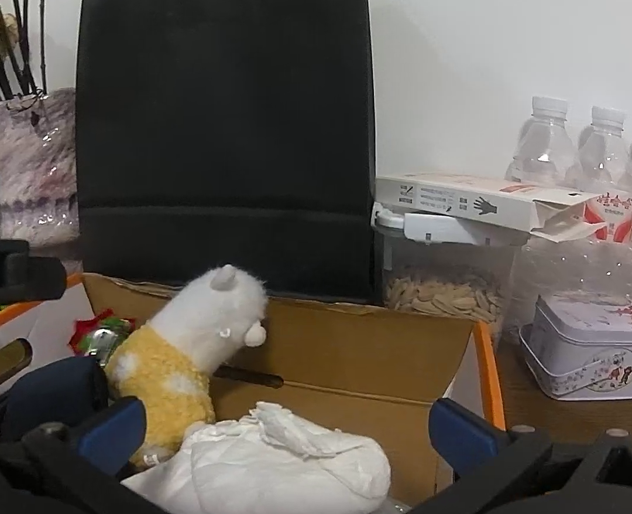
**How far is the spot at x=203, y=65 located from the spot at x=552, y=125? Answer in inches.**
11.4

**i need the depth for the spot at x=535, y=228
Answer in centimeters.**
24.6

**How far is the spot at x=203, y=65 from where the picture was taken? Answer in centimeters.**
29.3

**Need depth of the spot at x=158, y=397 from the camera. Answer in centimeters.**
21.0

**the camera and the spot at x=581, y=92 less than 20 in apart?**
Yes.

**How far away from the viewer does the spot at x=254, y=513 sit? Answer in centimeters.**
13.3

